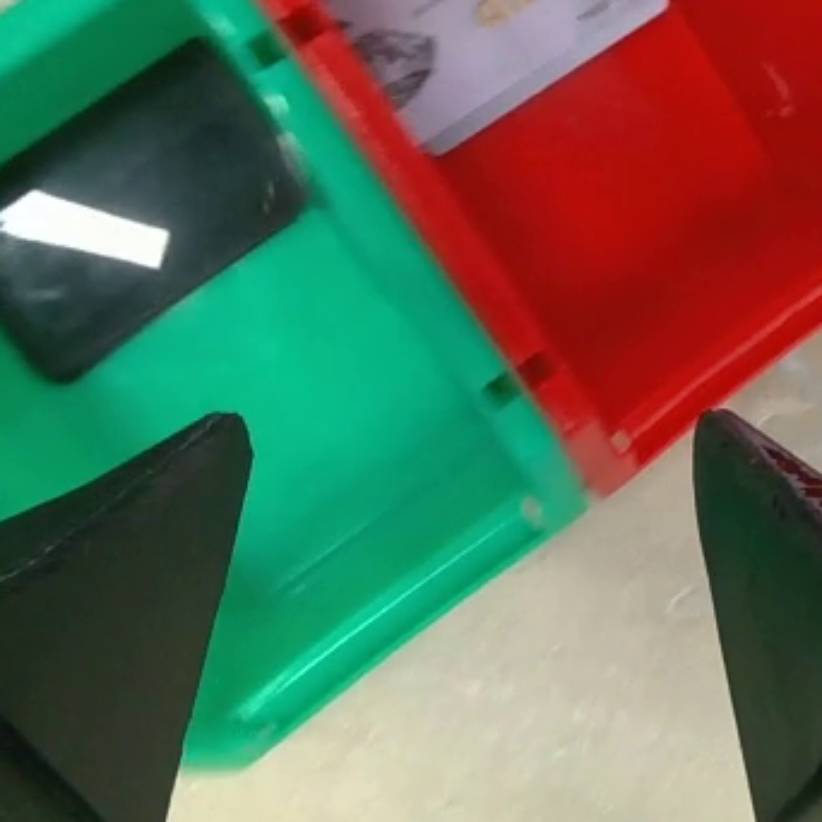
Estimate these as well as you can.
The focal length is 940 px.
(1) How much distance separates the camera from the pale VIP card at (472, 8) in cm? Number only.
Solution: 27.0
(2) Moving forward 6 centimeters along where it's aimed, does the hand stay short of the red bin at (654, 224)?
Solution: Yep
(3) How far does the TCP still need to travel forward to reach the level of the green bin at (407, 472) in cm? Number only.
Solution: 6.4
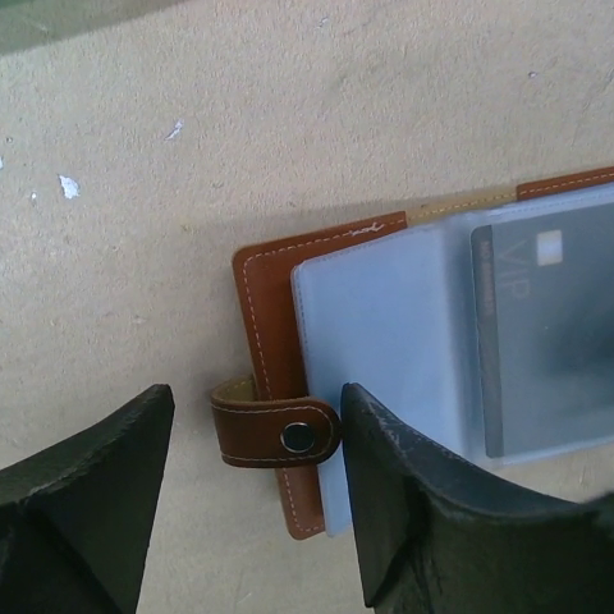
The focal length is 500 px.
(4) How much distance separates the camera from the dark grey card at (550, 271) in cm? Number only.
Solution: 16.7
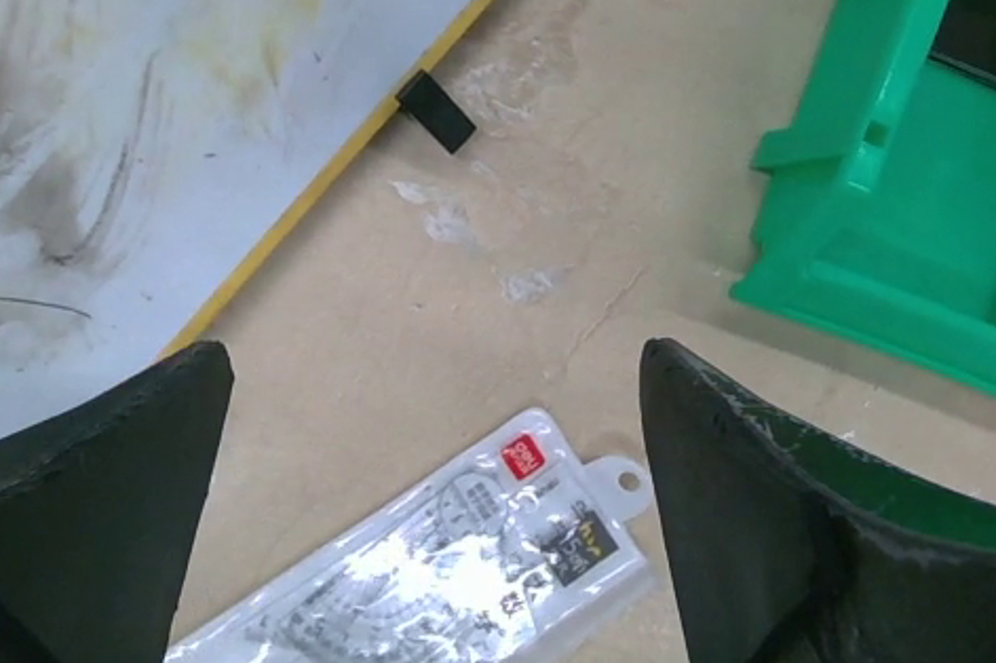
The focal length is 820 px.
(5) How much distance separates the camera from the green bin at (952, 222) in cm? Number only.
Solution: 31.8
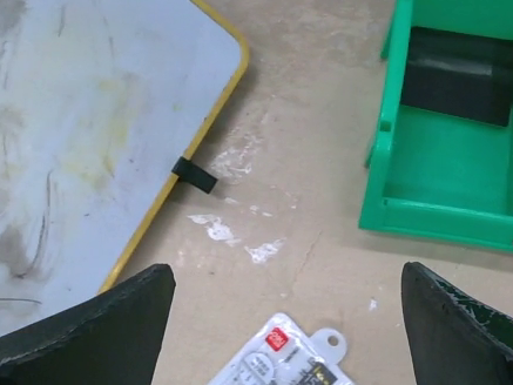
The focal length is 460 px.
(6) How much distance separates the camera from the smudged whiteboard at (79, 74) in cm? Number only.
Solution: 28.4
